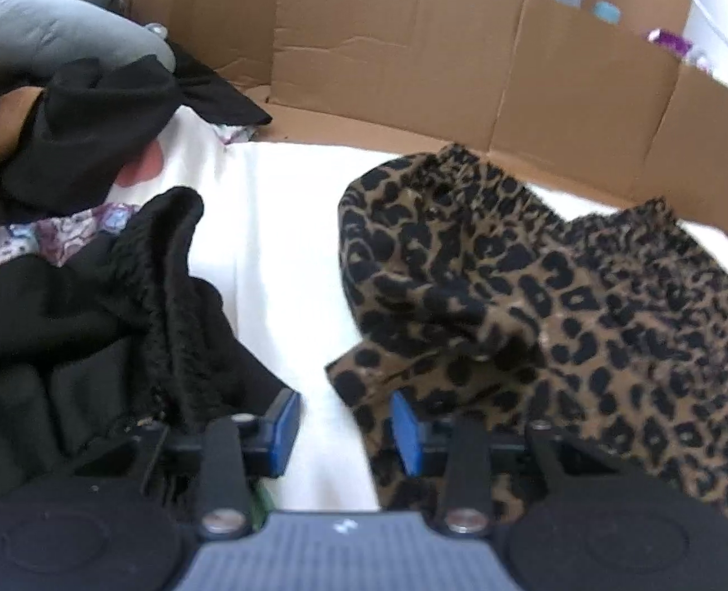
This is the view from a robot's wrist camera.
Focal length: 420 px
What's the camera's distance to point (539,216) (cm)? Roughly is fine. 29 cm
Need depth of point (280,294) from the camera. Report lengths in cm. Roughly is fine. 23 cm
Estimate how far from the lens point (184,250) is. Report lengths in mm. 174 mm
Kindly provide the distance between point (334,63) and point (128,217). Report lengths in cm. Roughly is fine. 36 cm
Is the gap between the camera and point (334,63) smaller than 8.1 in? no
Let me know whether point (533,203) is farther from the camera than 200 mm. yes
